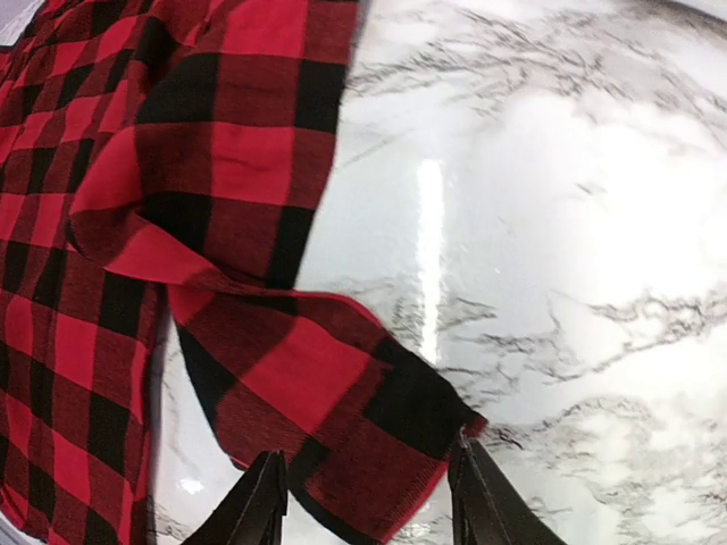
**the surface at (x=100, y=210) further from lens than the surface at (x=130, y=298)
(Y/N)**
N.

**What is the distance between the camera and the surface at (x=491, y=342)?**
0.141 m.

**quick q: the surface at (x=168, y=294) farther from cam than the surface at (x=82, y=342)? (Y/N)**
N.

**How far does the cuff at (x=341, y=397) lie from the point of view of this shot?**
0.138 m.

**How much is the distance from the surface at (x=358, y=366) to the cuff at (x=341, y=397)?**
0.013 m.

